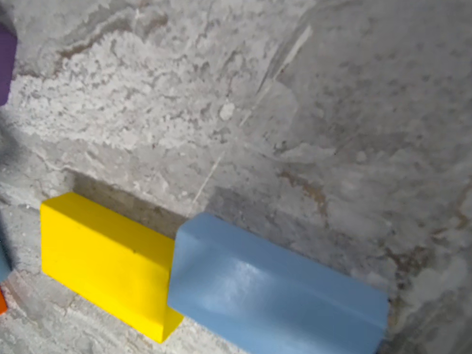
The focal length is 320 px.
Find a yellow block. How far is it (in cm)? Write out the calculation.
Position in the image: (107, 257)
Edges: (88, 300), (136, 222)
Size in pixels = sqrt((136 - 88)**2 + (300 - 222)**2) = 92 px
Physical size ~ 3.2 cm
Distance from the camera = focal length * physical size / size in pixels = 320 * 3.2 / 92 = 11.1 cm
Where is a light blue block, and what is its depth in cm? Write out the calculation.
Position in the image: (296, 313)
Edges: (248, 351), (295, 253)
Size in pixels = sqrt((295 - 248)**2 + (351 - 253)**2) = 109 px
Physical size ~ 2.9 cm
Distance from the camera = focal length * physical size / size in pixels = 320 * 2.9 / 109 = 8.5 cm
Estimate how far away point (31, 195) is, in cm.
14.2
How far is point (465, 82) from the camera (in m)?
0.071
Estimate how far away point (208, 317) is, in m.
0.094
